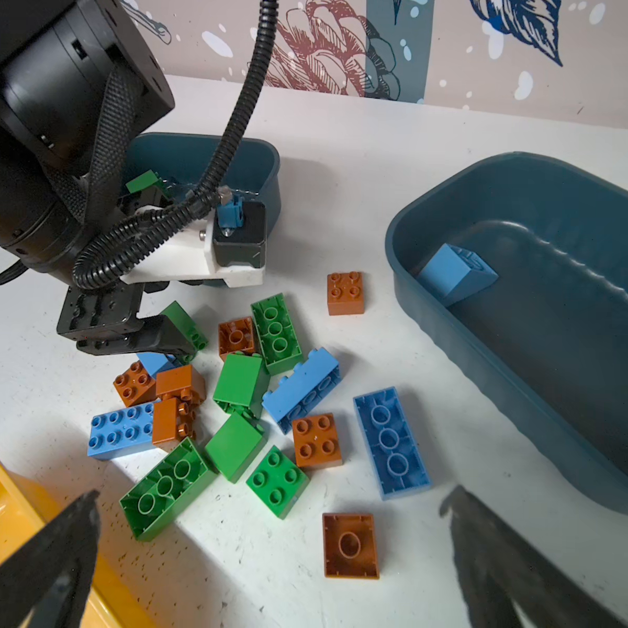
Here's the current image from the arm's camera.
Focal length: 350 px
Q1. Would moving right or moving left take the gripper toward the brown brick at (350, 545)?
A1. Right.

Q2. For the blue brick at (457, 272), the stationary target, which direction must the brown brick at (350, 545) be moved horizontally in the image?
A2. Right.

Q3. When the brown brick at (350, 545) is moved to the blue brick at (457, 272), is the motion up or down in the image?
A3. Up.

